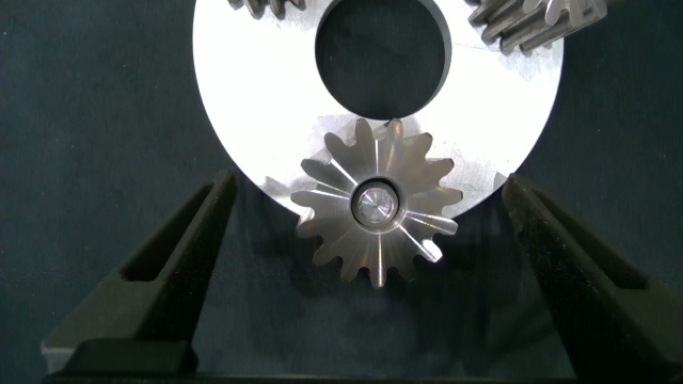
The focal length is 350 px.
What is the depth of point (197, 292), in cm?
9.1
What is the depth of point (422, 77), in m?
0.137
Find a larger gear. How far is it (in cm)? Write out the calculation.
Pixel: (378, 198)
Endpoints: (363, 267), (392, 121)
Span in the image = sqrt((392 - 363)^2 + (267 - 121)^2) = 149 px
Physical span: about 4.5 cm
Distance = focal length * physical span / span in the image = 350 * 4.5 / 149 = 10.6 cm
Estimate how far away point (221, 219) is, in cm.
10.7
